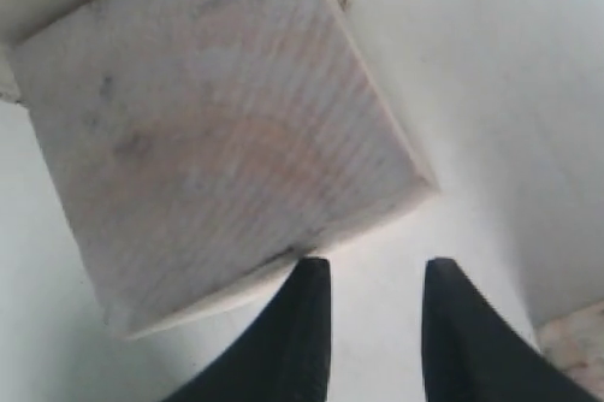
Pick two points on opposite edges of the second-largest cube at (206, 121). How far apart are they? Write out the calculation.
Physical span ≈ 6.0 cm
Edges: (59, 197), (354, 45)
Apparent span = √((354 - 59)² + (197 - 45)²) = 332 px
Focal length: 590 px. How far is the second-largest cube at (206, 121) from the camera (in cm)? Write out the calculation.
Distance = focal length × physical span / apparent span = 590 × 6.0 / 332 = 10.7 cm
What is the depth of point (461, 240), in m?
0.151
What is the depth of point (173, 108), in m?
0.105
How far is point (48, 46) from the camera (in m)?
0.113
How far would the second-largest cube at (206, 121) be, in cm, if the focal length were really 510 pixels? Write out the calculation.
Distance = focal length × physical span / apparent span = 510 × 6.0 / 332 = 9.2 cm
